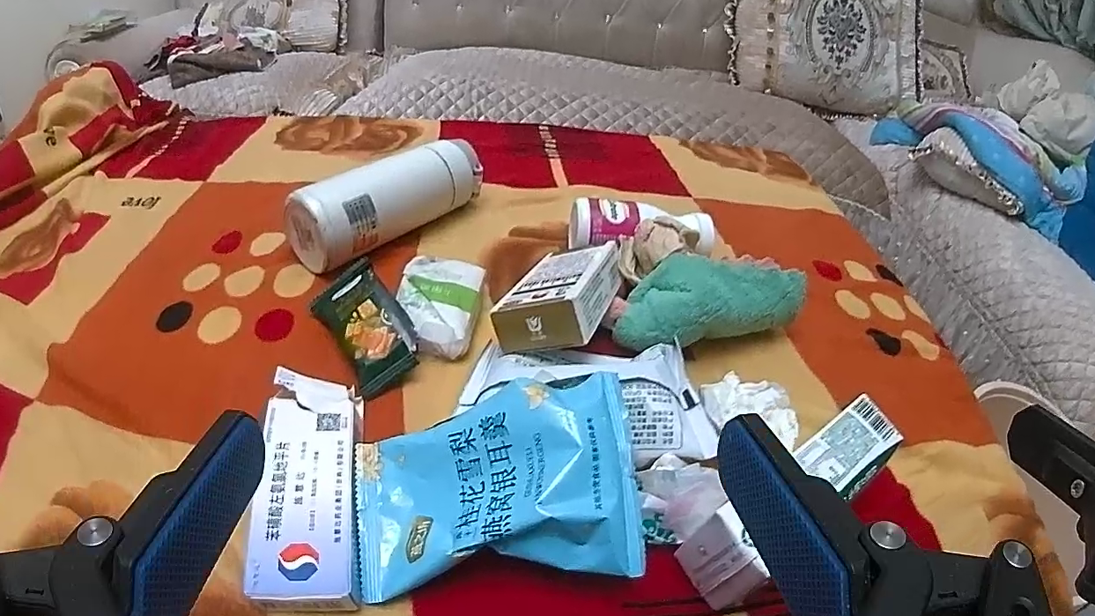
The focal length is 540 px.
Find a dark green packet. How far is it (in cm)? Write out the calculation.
Location: (362, 326)
Edges: (338, 347), (402, 308)
Span in the image = √((402 - 338)² + (347 - 308)²) = 75 px
Real span ≈ 4.4 cm
Depth = focal length · real span / span in the image = 540 · 4.4 / 75 = 31.7 cm
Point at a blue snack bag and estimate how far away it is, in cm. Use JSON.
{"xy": [507, 478], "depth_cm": 20.4}
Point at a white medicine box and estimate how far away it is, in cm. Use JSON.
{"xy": [300, 505], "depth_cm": 20.8}
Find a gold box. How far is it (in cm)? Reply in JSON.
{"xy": [555, 300], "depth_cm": 28.1}
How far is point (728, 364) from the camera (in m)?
0.317
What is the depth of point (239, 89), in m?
1.207
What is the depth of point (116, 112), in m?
0.639
